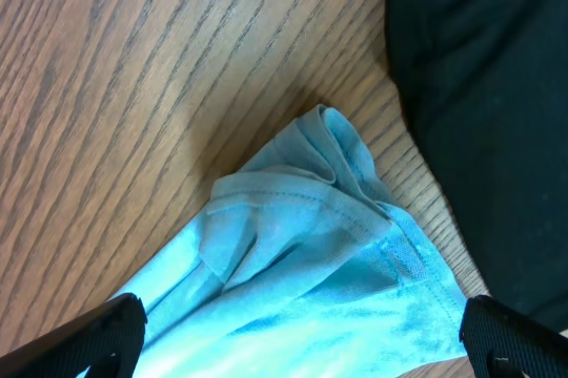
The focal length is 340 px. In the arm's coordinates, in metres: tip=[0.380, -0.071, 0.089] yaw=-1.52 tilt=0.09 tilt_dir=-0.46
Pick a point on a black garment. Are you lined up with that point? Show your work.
Black garment: pixel (518, 69)
Going straight down, the gripper lands at: (297, 213)
Offset right in the picture ≈ 0.105 m
Offset up in the picture ≈ 0.064 m
Picture right, in the arm's axes = (cos(yaw), sin(yaw)) = (cos(-1.52), sin(-1.52)) = (0.051, -0.999)
Picture up, in the arm's axes = (-sin(yaw), cos(yaw)) = (0.999, 0.051)
Move = offset right · picture right + offset up · picture up = 0.105 · (0.051, -0.999) + 0.064 · (0.999, 0.051) = (0.069, -0.102) m
Target = tip + move = (0.380, -0.071) + (0.069, -0.102) = (0.449, -0.173) m
Distance to move = √(0.069² + (-0.102)²) = 0.123 m
Lined up (within 0.02 m)? 0.123 ≥ 0.02, so no
